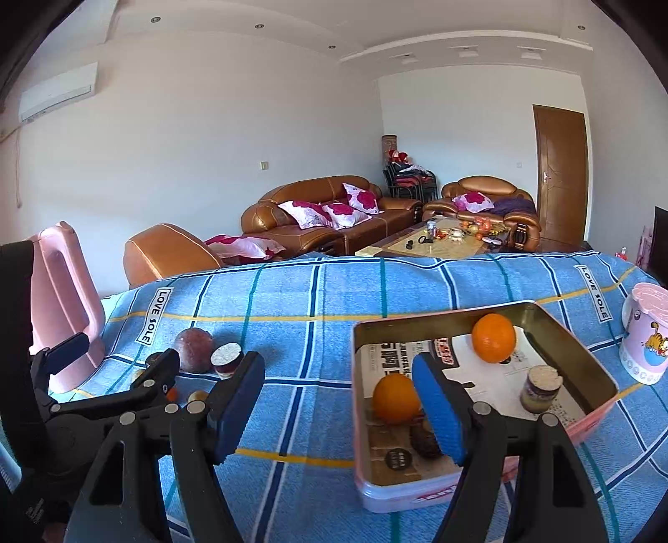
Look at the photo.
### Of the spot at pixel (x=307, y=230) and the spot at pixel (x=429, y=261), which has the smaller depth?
The spot at pixel (x=429, y=261).

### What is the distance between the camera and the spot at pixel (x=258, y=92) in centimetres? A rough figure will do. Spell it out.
Two hundred ten centimetres.

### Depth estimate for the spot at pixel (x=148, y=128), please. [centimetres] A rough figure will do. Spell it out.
One hundred forty-one centimetres.

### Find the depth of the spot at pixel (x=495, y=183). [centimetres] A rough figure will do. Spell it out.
Two hundred ninety centimetres.

